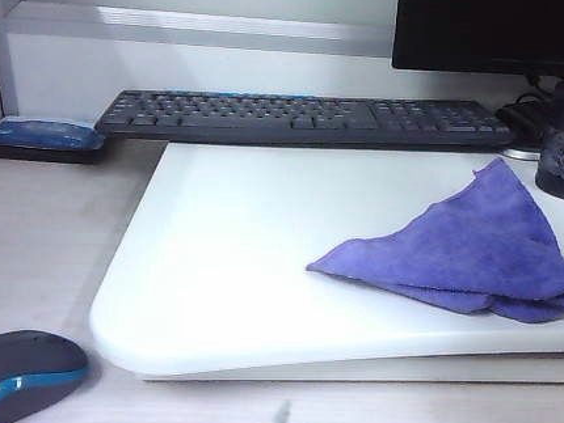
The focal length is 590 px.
the point at (531, 165) depth estimate = 60.7 centimeters
the point at (379, 218) depth estimate = 48.8 centimeters
the point at (357, 229) depth estimate = 46.8 centimeters
the point at (194, 62) depth estimate = 74.1 centimeters
the point at (529, 7) depth estimate = 60.8 centimeters
the point at (331, 421) depth estimate = 36.0 centimeters
measured depth of the point at (354, 307) = 37.5 centimeters
the point at (331, 421) / the point at (194, 62) distance = 50.9 centimeters
